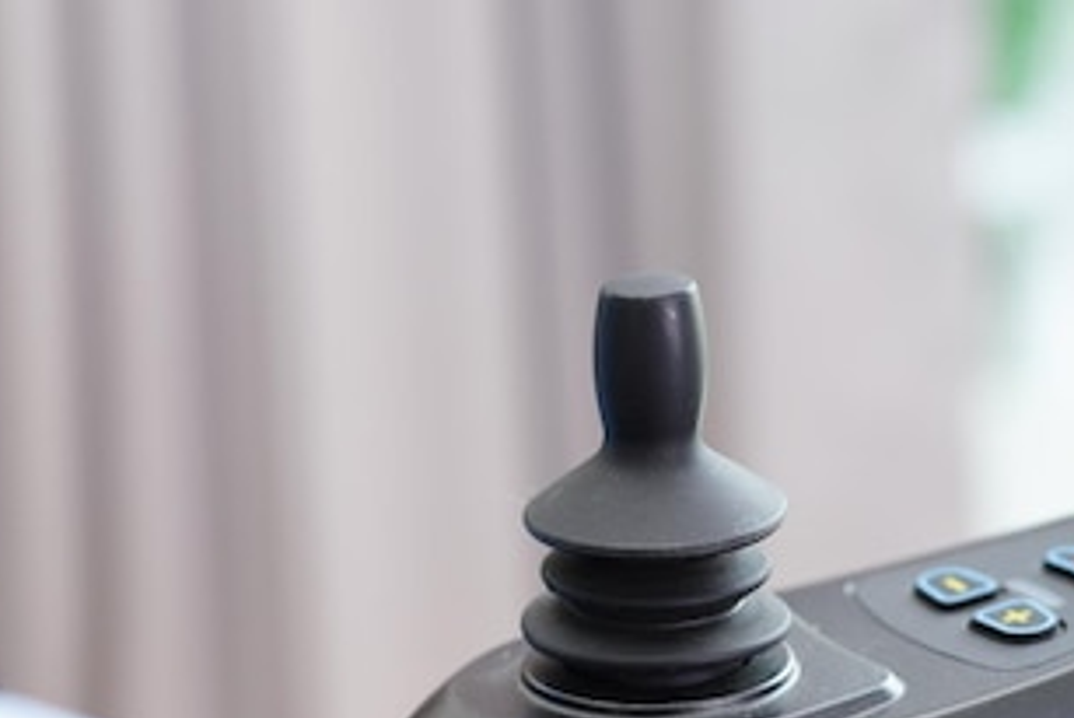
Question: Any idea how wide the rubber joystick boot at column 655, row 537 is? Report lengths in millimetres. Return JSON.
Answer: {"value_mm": 34}

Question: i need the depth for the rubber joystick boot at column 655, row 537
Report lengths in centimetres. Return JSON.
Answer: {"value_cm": 50.0}

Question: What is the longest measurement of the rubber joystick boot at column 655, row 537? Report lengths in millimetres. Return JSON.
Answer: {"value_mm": 61}

